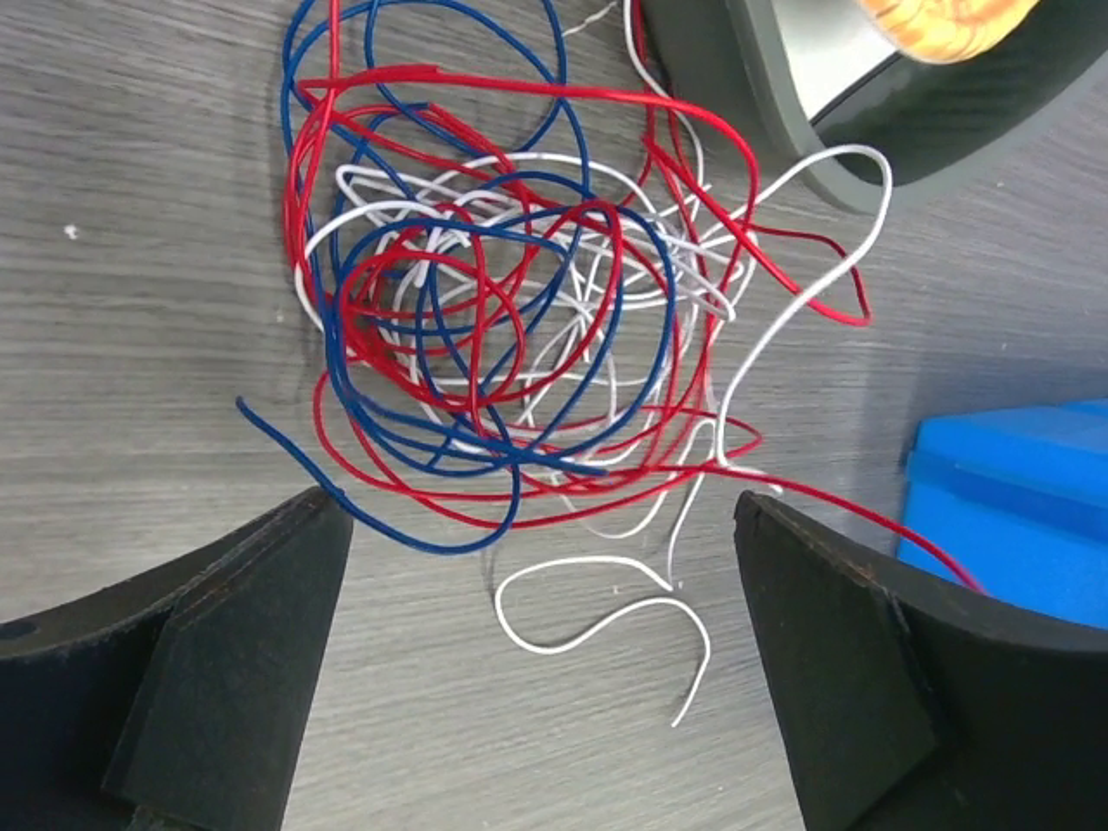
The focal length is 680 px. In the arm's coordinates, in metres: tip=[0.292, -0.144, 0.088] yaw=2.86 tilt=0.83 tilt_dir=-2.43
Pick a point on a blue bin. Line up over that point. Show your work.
Blue bin: at (1006, 483)
Spot straight below the gripper: (446, 450)
Offset right in the image ≈ 0.257 m
Offset up in the image ≈ -0.043 m
Image right, in the arm's axes = (cos(yaw), sin(yaw)) = (cos(2.86), sin(2.86)) = (-0.961, 0.278)
Image up, in the arm's axes = (-sin(yaw), cos(yaw)) = (-0.278, -0.961)
Move = offset right × image right + offset up × image up = 0.257 × (-0.961, 0.278) + (-0.043) × (-0.278, -0.961) = (-0.235, 0.113) m
New position = tip + move = (0.292, -0.144) + (-0.235, 0.113) = (0.057, -0.031) m
Distance to move = √((-0.235)² + 0.113²) = 0.261 m
Lined up before the move (within 0.02 m)? 0.261 ≥ 0.02, so no
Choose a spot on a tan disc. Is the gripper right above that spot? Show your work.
Tan disc: at (932, 30)
Spot straight below the gripper: (446, 450)
Offset right in the image ≈ 0.110 m
Offset up in the image ≈ 0.111 m
Image right, in the arm's axes = (cos(yaw), sin(yaw)) = (cos(2.86), sin(2.86)) = (-0.961, 0.278)
Image up, in the arm's axes = (-sin(yaw), cos(yaw)) = (-0.278, -0.961)
Move = offset right × image right + offset up × image up = 0.110 × (-0.961, 0.278) + 0.111 × (-0.278, -0.961) = (-0.137, -0.076) m
New position = tip + move = (0.292, -0.144) + (-0.137, -0.076) = (0.155, -0.220) m
Distance to move = √((-0.137)² + (-0.076)²) = 0.157 m
Lined up (within 0.02 m)? 0.157 ≥ 0.02, so no
